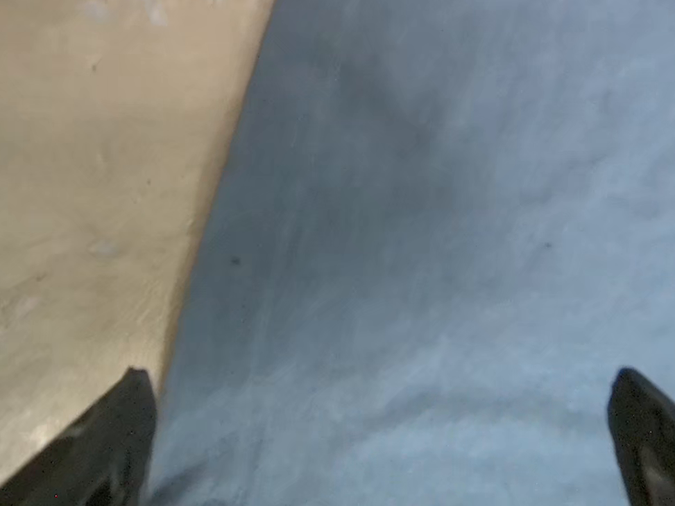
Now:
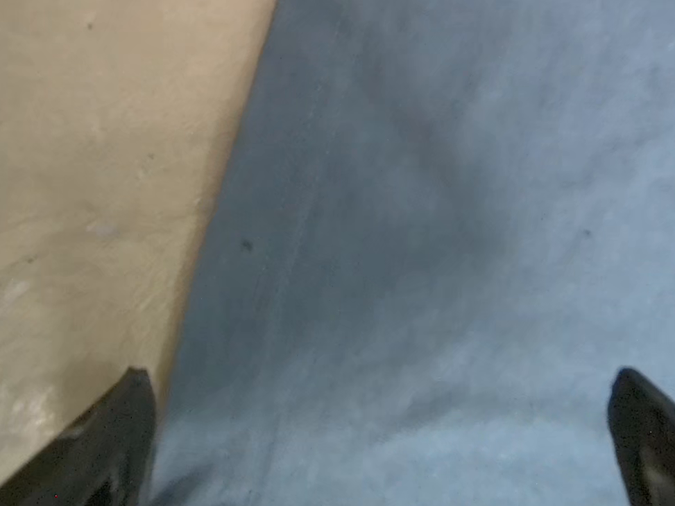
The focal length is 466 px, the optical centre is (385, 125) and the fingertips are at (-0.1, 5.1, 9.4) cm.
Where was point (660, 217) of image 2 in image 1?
[616, 229]
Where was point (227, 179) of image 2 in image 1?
[217, 202]
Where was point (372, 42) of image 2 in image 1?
[347, 77]
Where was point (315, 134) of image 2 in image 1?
[296, 160]
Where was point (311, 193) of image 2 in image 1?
[294, 213]
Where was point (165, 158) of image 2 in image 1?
[161, 184]
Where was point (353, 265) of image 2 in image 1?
[333, 278]
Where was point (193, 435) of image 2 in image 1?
[187, 436]
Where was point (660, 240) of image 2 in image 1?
[616, 250]
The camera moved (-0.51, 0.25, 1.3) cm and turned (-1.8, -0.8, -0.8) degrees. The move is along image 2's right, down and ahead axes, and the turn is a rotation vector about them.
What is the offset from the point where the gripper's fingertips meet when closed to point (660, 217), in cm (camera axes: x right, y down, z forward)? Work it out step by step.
Match in image 1: (616, 229)
Lens distortion: small
Without the rotation = (616, 229) rotated by (1.8, 0.8, 0.8) degrees = (621, 218)
Shift in x = 621 - 660 = -39 px
Pixels from centre = 621 - 385 = 236 px
Depth = (focal length * move right - pixels from centre * move ahead) / shift = (466 * (-0.51) - 236 * 1.3) / (-39) = (-237.66 - 306.8) / (-39) = -544.46 / (-39) = 14.0 cm
Right of the camera ~ 8.3 cm
Down from the camera ~ 2.6 cm
From the fingertips = (right, down, depth) - fingertips = (8.3, 2.6, 14.0) - (-0.1, 5.1, 9.4) = (8.4, -2.5, 4.6) cm
Would closing now pinch that exact spot? no
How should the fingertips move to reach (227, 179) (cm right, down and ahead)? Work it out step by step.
Match in image 1: (217, 202)
Lens distortion: small
Without the rotation = (217, 202) rotated by (1.8, 0.8, 0.8) degrees = (224, 184)
Shift in y = 184 - 179 = 5 px, too small to triangulate
Depth ~ 10.7 cm
Right of the camera = (x - centre x) * depth / focal length = (227 - 385) * 10.7 / 466 = -3.6 cm
Down from the camera = (y - centre y) * depth / focal length = (179 - 125) * 10.7 / 466 = 1.2 cm
From the fingertips = (right, down, depth) - fingertips = (-3.6, 1.2, 10.7) - (-0.1, 5.1, 9.4) = (-3.5, -3.9, 1.3) cm
Would closing now pinch that exact spot? no
